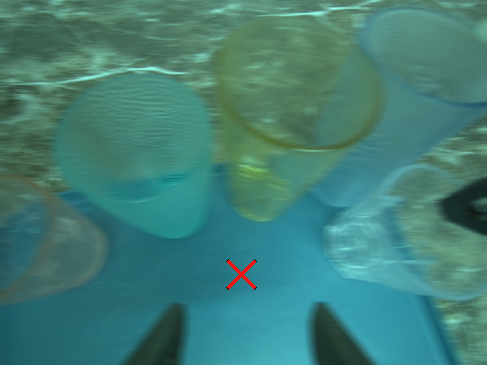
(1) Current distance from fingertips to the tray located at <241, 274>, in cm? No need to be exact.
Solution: Roughly 11 centimeters.
